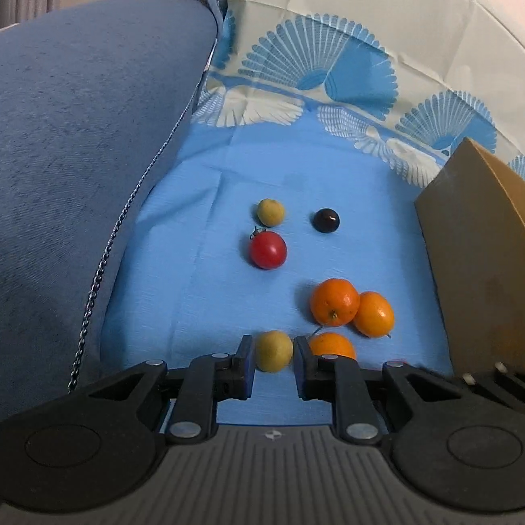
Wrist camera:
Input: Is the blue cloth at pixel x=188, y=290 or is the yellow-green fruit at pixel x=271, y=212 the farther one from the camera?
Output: The farther one is the yellow-green fruit.
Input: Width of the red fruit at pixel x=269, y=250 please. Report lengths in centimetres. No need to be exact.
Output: The red fruit at pixel x=269, y=250: about 3 cm.
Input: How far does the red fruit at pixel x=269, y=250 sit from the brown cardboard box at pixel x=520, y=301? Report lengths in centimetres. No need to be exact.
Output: I get 23 cm.
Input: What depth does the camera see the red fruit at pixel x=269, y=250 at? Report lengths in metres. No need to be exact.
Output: Looks like 0.24 m.
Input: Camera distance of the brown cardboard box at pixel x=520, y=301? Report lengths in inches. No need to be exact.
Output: I'd estimate 8 in.
